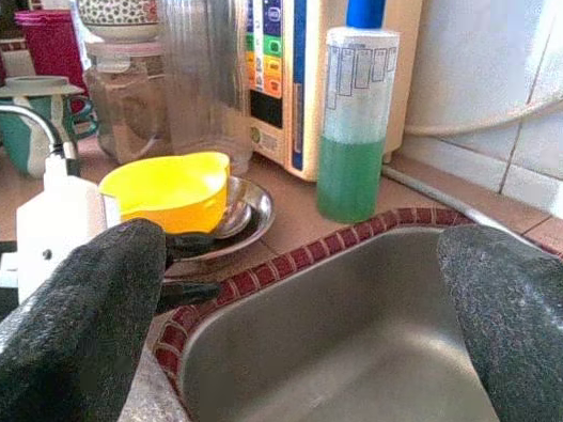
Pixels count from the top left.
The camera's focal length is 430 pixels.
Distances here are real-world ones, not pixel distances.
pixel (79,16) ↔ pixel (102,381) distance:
0.502 metres
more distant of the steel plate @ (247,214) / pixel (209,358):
the steel plate @ (247,214)
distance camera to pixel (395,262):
0.437 metres
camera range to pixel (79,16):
0.462 metres
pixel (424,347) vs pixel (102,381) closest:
pixel (102,381)
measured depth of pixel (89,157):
0.541 metres
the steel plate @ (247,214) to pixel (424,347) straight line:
0.242 metres
